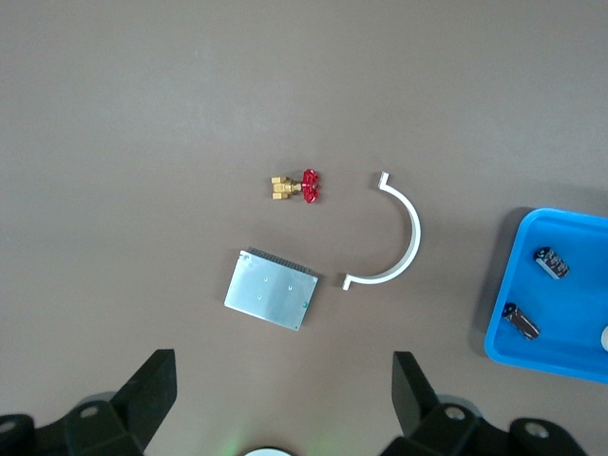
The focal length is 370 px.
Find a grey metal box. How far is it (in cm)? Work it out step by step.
Location: (271, 289)
Opposite edges: (232, 274), (309, 302)
Size in pixels = sqrt((309 - 232)^2 + (302 - 274)^2) = 82 px
True size ≈ 13.1 cm
Depth = focal length * true size / size in pixels = 370 * 13.1 / 82 = 59.1 cm
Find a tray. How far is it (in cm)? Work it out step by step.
Location: (532, 285)
Opposite edges: (544, 372), (575, 212)
Size in pixels = sqrt((575 - 544)^2 + (372 - 212)^2) = 163 px
True size ≈ 26.7 cm
Depth = focal length * true size / size in pixels = 370 * 26.7 / 163 = 60.6 cm
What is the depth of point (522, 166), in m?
0.57
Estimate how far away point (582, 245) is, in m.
0.59
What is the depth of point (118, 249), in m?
0.63
